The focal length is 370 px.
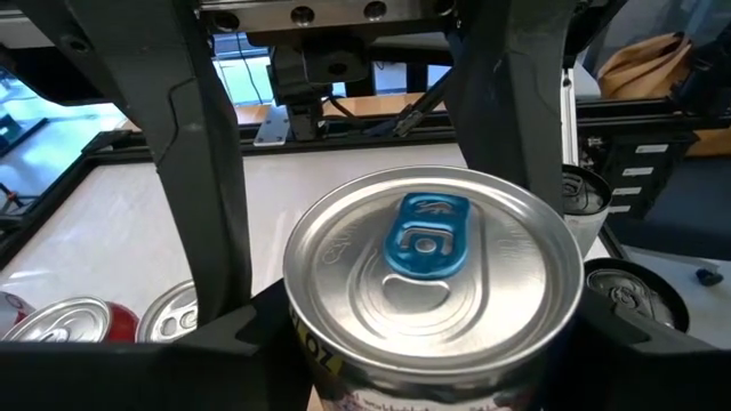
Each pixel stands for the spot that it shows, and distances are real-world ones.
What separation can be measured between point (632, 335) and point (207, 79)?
0.306 feet

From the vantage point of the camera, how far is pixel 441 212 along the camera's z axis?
0.08 meters

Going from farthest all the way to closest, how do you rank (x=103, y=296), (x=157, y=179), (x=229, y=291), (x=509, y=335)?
(x=157, y=179) > (x=103, y=296) > (x=229, y=291) > (x=509, y=335)

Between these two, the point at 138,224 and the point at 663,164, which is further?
the point at 663,164

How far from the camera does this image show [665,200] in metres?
0.88

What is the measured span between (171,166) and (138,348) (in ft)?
0.17

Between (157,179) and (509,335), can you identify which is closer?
(509,335)

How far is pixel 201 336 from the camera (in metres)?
0.06

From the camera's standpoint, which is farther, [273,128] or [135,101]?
[273,128]

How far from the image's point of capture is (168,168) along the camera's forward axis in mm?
77

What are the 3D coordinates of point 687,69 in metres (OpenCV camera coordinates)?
(0.467, -0.206, 0.537)

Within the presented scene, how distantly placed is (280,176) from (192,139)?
479 millimetres

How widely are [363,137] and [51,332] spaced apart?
453mm

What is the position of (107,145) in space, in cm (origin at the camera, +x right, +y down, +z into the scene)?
(-44.1, -10.8, 62.0)

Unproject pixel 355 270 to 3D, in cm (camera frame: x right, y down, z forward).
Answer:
(-0.2, 1.2, 7.2)

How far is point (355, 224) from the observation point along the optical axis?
0.265 ft

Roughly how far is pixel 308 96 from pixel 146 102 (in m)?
0.48

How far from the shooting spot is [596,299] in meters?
0.07

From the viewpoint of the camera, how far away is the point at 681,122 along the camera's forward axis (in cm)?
53.6

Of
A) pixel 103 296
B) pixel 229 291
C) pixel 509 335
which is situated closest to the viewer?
pixel 509 335

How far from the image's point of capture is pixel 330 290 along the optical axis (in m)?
0.07

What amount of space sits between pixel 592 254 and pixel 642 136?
272 millimetres

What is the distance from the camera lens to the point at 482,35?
0.10 m
